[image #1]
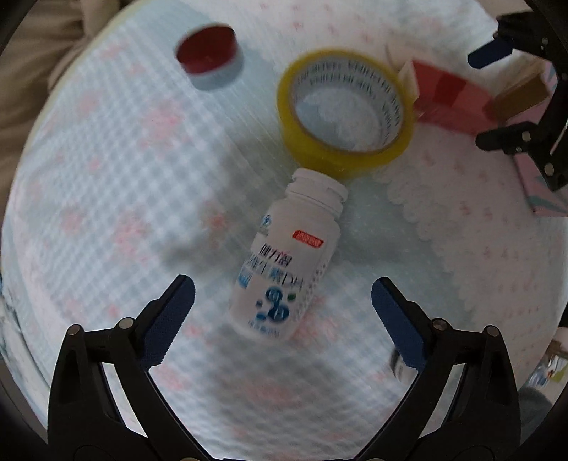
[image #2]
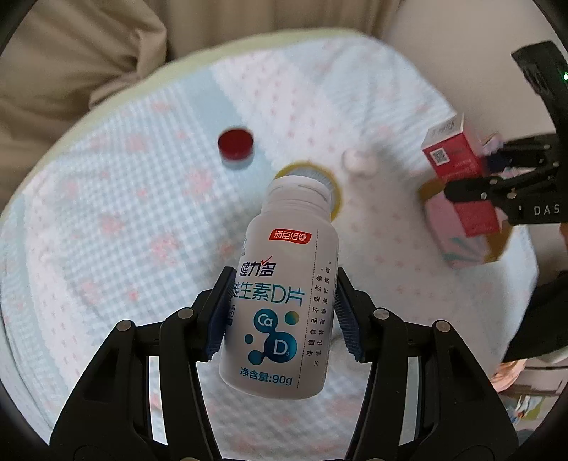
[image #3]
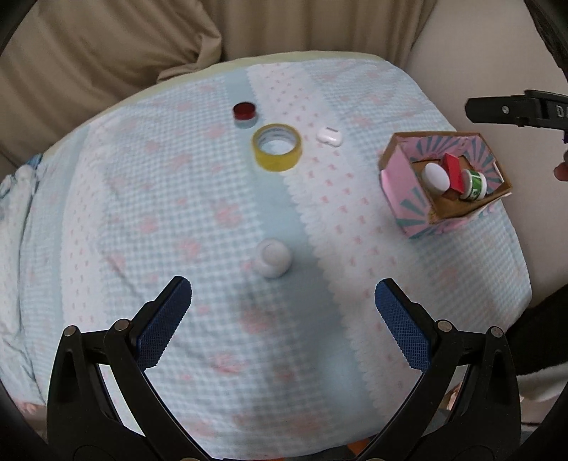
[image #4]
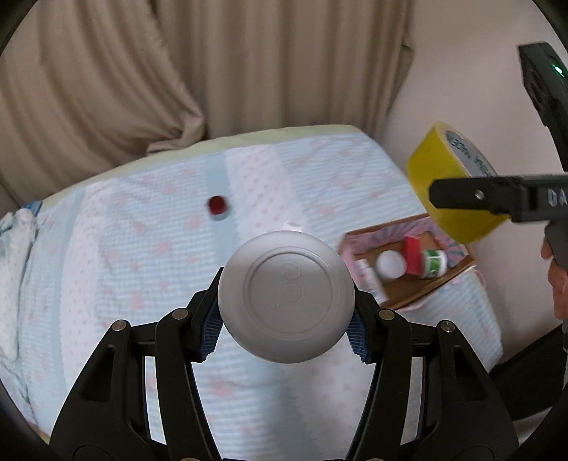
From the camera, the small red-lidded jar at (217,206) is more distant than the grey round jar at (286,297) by 48 cm.
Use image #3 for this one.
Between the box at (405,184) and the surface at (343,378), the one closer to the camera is the surface at (343,378).
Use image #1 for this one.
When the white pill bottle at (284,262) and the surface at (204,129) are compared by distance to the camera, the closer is the white pill bottle at (284,262).
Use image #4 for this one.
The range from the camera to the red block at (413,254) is 47 cm.
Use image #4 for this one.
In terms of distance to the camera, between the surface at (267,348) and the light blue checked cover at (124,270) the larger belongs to the light blue checked cover at (124,270).
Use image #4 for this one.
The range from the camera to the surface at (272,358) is 8 cm.
